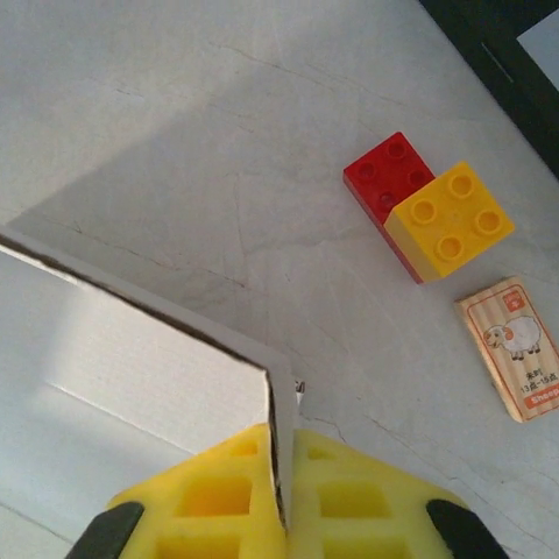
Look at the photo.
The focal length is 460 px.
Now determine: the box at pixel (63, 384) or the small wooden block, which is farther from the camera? Looking at the box at pixel (63, 384) and the small wooden block, the one further back is the box.
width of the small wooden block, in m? The estimated width of the small wooden block is 0.029 m.
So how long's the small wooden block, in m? From one end to the other, the small wooden block is roughly 0.059 m.
